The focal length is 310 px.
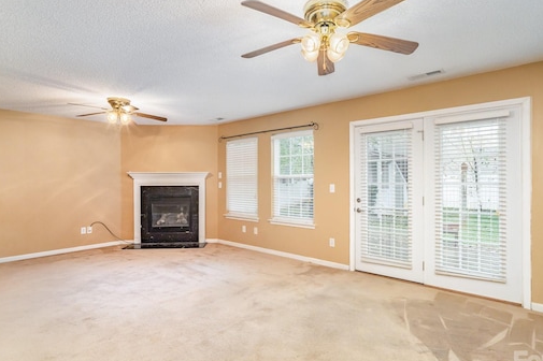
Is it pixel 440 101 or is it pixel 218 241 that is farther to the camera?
pixel 218 241

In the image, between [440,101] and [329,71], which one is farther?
[440,101]

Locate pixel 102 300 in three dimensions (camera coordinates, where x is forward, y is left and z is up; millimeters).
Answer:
(3343, 1803, -1285)

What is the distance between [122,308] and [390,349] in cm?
252

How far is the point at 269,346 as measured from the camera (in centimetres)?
234

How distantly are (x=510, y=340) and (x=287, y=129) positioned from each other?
384 centimetres

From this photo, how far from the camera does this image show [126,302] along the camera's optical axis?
3.28m

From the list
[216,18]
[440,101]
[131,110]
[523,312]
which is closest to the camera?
[216,18]

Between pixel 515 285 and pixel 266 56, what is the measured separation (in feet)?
11.2

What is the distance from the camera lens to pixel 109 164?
6.21 metres

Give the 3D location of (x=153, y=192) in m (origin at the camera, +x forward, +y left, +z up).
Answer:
(6.25, 2.36, -0.25)

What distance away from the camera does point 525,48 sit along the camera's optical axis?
2705 millimetres

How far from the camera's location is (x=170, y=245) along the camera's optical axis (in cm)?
603

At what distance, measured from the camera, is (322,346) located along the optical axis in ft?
7.66

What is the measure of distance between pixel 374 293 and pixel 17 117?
6044 millimetres

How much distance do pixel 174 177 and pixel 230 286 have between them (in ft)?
10.5

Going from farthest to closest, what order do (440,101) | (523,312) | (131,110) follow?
(131,110) → (440,101) → (523,312)

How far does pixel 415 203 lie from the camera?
3.75m

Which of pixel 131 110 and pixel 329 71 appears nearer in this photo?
pixel 329 71

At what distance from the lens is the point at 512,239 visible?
10.1 feet

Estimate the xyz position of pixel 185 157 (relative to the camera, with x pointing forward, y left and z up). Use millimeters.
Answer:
(6455, 1774, 474)

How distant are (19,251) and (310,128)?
513cm

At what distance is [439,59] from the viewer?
2.97 metres
